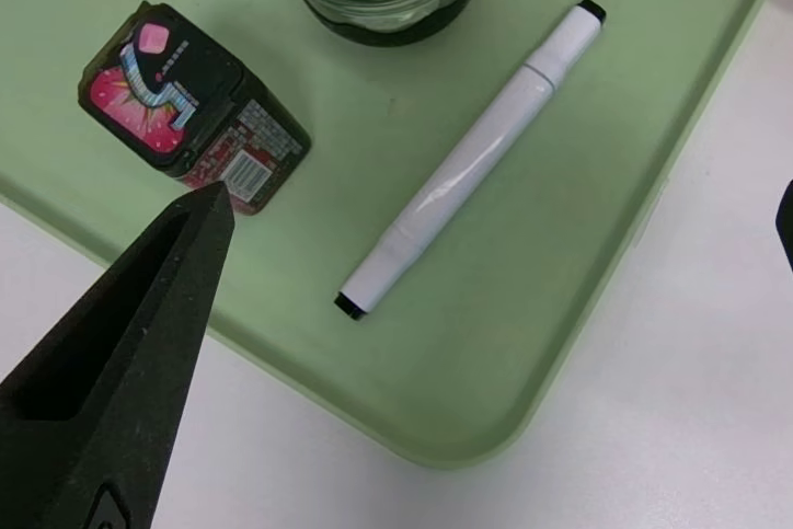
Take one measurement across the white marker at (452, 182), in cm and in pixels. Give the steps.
True size ≈ 15.3 cm
Edge pixels: (346, 313), (598, 5)
Size in pixels = √((598 − 346)² + (313 − 5)²) = 398 px
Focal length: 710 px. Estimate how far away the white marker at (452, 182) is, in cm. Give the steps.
Distance from the camera = focal length × true size / size in pixels = 710 × 15.3 / 398 = 27.3 cm
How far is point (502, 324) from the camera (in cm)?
27.2
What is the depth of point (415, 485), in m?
0.267
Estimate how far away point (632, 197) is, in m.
0.277
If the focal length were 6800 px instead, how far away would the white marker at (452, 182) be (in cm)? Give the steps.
Distance from the camera = focal length × true size / size in pixels = 6800 × 15.3 / 398 = 261.4 cm
